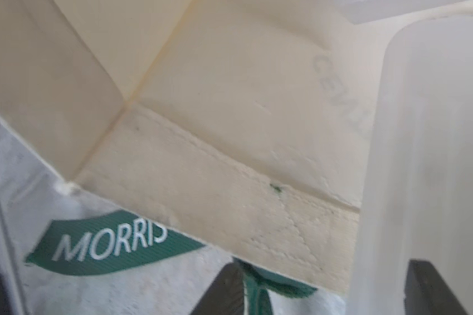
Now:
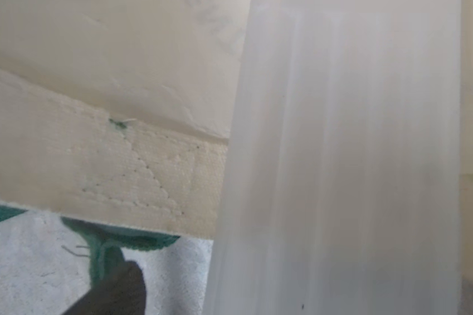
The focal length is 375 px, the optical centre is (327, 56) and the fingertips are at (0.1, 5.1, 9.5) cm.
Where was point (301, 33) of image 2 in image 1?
[423, 118]
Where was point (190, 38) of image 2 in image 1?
[326, 118]
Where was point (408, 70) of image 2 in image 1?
out of view
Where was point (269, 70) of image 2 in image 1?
[394, 151]
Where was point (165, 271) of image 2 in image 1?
out of view
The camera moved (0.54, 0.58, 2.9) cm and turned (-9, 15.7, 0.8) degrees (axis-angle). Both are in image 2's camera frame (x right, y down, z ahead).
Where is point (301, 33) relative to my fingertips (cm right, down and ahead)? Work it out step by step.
Match in image 1: (423, 118)
Lens distortion: small, but non-square pixels can throw off triangulation
Depth by eye ~ 13.9 cm
Right of the camera = (x - centre x) * depth / focal length = (301 - 327) * 13.9 / 375 = -1.0 cm
Down from the camera = (y - centre y) * depth / focal length = (33 - 56) * 13.9 / 375 = -0.9 cm
Offset = (right, down, depth) - fingertips = (-1.0, -0.9, 13.9) - (0.1, 5.1, 9.5) = (-1.1, -6.0, 4.4) cm
Between the fingers? no
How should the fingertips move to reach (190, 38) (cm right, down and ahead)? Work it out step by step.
Match in image 1: (326, 118)
Lens distortion: small
With the camera's turn undone = (326, 118) rotated by (9, -15.7, -0.8) degrees = (222, 60)
Disparity in x = 222 - 190 = 32 px
Pixels from centre = 222 - 327 = -105 px
Depth = (focal length * move right - pixels from centre * move ahead) / disparity = (375 * 0.54 - (-105) * 2.9) / 32 = (202.5 - (-304.5)) / 32 = 507 / 32 = 15.8 cm
Right of the camera = (x - centre x) * depth / focal length = (190 - 327) * 15.8 / 375 = -5.8 cm
Down from the camera = (y - centre y) * depth / focal length = (38 - 56) * 15.8 / 375 = -0.8 cm
Offset = (right, down, depth) - fingertips = (-5.8, -0.8, 15.8) - (0.1, 5.1, 9.5) = (-5.9, -5.9, 6.3) cm
Between the fingers? no
